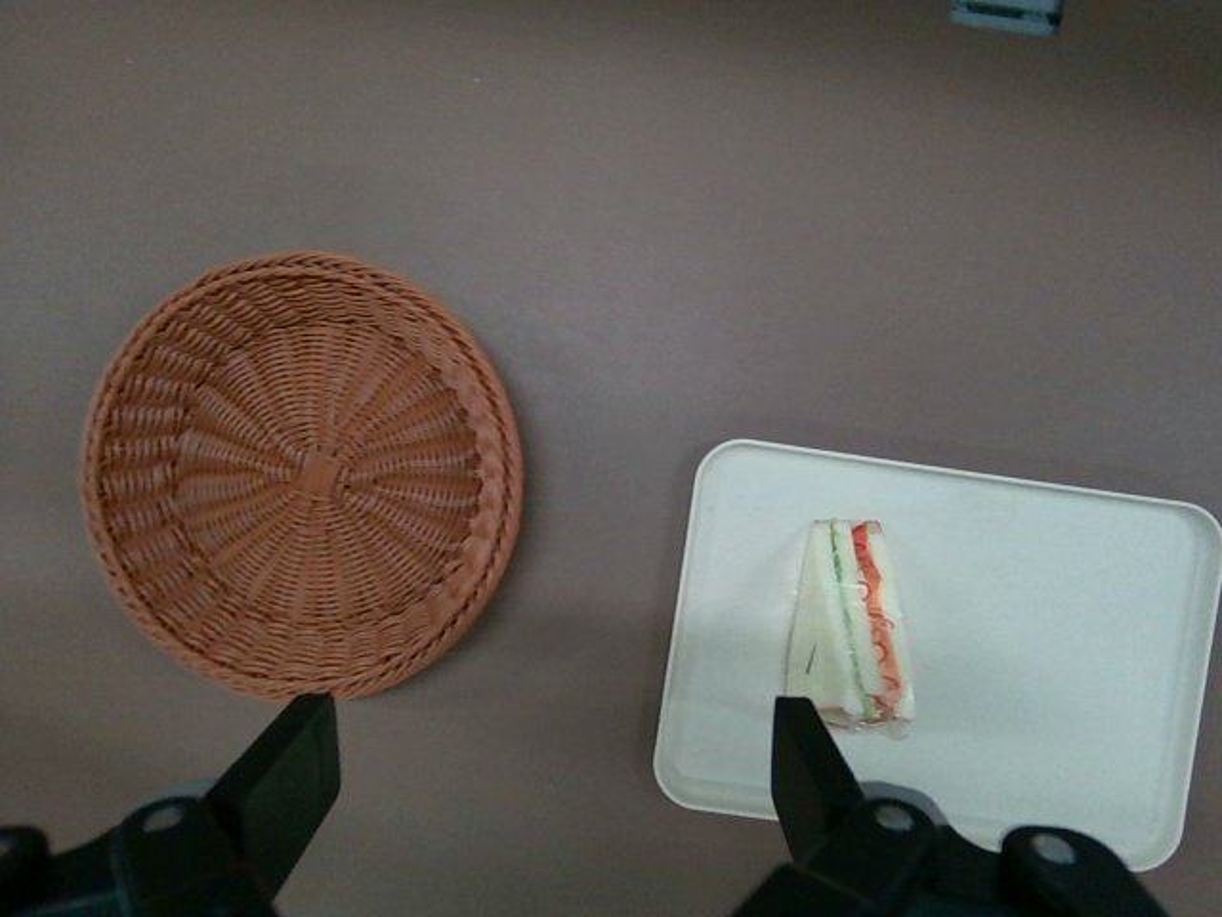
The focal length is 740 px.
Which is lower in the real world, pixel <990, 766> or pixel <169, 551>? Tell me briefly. Of pixel <990, 766> and pixel <169, 551>, pixel <990, 766> is lower.
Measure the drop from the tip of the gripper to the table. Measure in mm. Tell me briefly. To bring its tips level with the table, the hand must descend 366 millimetres.
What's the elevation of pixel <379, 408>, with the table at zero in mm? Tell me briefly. Measured up from the table, pixel <379, 408> is at 15 millimetres.
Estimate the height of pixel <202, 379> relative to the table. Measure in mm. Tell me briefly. Measured up from the table, pixel <202, 379> is at 18 millimetres.
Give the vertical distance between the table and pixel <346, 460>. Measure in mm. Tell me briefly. Pixel <346, 460> is 15 millimetres above the table.
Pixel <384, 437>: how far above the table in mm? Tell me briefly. Relative to the table, the height of pixel <384, 437> is 16 millimetres.
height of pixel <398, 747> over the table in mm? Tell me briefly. Measured up from the table, pixel <398, 747> is at 0 millimetres.
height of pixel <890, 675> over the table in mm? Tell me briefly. Pixel <890, 675> is 90 millimetres above the table.
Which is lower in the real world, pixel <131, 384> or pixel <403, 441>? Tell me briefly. The one that's lower is pixel <403, 441>.
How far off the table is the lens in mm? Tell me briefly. The camera is 529 millimetres above the table.
